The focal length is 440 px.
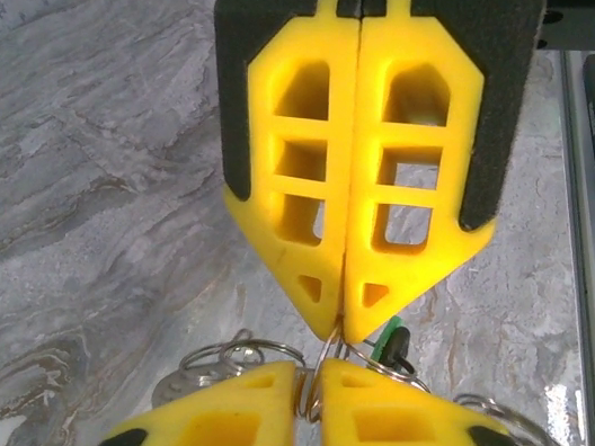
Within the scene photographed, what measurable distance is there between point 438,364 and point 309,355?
0.072m

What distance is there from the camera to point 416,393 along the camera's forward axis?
2.90 inches

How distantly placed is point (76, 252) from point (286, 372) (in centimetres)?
29.0

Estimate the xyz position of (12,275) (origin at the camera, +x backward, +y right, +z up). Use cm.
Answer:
(-31.6, -20.5, -3.8)

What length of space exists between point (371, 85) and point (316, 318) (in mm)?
47

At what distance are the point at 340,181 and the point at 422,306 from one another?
0.680ft

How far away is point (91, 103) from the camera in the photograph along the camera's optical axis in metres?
0.463

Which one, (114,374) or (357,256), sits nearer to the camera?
(357,256)

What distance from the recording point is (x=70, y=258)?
1.053ft

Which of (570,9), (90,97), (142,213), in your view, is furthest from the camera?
(90,97)

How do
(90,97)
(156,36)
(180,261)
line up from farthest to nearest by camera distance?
(156,36) → (90,97) → (180,261)

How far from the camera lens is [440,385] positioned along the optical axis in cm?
23.4

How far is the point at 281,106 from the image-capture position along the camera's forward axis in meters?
0.081

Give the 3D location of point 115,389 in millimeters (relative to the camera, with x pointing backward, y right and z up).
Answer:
(-251, -104, -95)

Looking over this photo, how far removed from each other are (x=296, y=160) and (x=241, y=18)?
0.090 ft

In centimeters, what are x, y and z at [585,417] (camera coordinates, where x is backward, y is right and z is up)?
(-21.7, 14.3, -9.6)

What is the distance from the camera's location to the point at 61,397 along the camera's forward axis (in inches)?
9.91

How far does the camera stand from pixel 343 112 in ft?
0.244

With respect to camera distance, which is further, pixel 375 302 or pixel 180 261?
pixel 180 261

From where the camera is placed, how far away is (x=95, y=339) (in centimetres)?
27.4

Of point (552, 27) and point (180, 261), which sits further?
point (180, 261)

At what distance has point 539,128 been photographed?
36.4 cm

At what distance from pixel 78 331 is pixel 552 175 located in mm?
349
